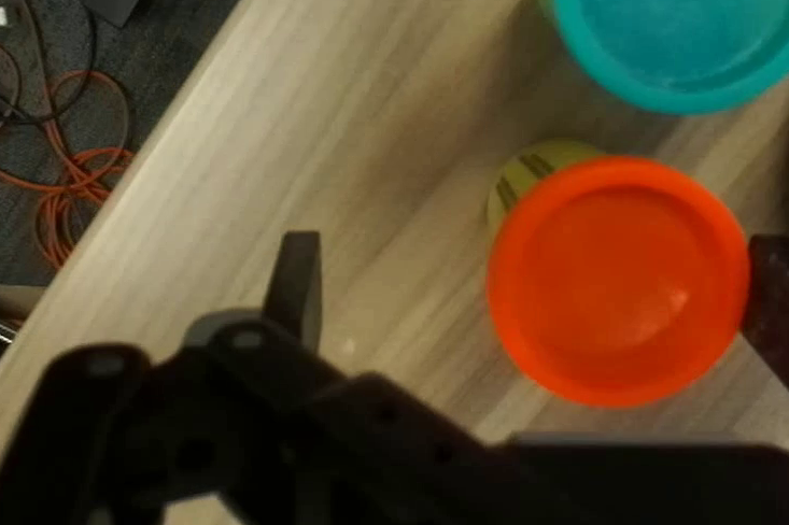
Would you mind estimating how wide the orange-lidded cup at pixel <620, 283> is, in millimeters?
approximately 51 millimeters
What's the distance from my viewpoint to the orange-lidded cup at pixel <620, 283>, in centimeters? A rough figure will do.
approximately 16 centimeters
